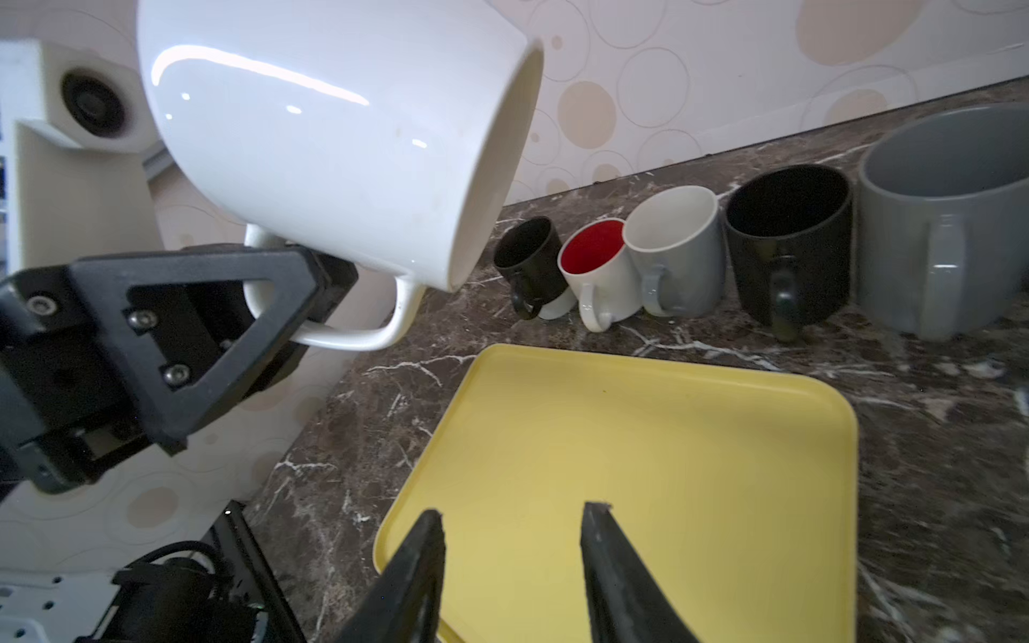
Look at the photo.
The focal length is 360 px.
How is the handle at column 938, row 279 positioned relative to the camera? Give its x, y, z in centimetres, where the axes are x right, y up, z backward.
(22.6, 1.9, -19.1)

